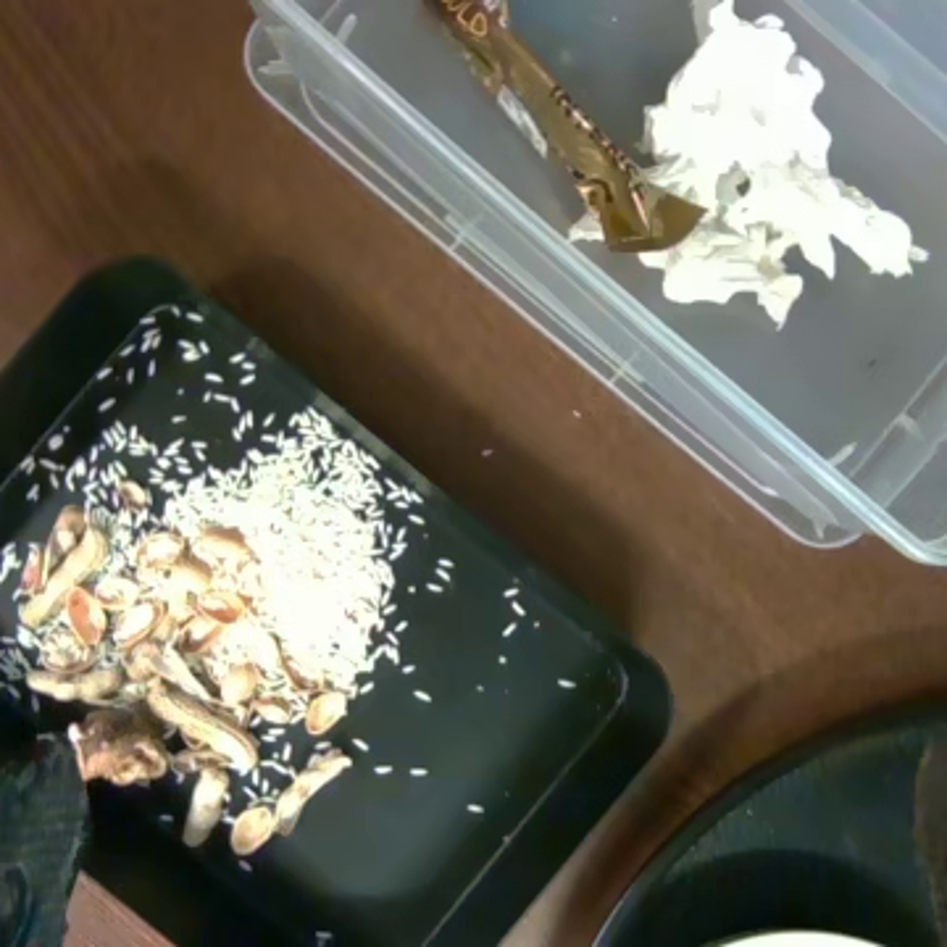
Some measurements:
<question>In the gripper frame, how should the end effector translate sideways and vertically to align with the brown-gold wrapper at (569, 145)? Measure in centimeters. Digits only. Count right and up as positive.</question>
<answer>[2.4, 4.2]</answer>
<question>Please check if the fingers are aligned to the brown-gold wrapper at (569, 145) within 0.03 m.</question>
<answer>nope</answer>
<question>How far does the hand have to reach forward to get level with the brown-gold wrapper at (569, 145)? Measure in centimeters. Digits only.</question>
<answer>27.3</answer>
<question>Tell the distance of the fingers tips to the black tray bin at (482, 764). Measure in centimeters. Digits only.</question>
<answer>26.7</answer>
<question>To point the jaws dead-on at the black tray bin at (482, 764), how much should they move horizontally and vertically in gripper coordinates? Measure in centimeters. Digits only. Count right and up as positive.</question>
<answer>[-1.0, -18.6]</answer>
